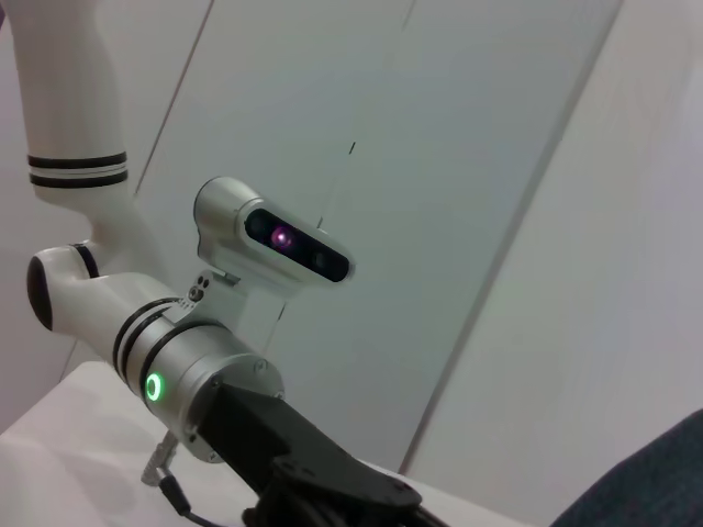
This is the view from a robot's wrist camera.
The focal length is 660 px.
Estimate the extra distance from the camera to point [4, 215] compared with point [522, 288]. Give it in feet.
About 0.6 ft.
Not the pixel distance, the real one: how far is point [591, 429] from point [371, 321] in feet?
About 1.8 ft.
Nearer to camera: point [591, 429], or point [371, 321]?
Point [591, 429].
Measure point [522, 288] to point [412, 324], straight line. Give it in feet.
About 0.8 ft.
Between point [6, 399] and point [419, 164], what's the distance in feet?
About 3.0 ft.
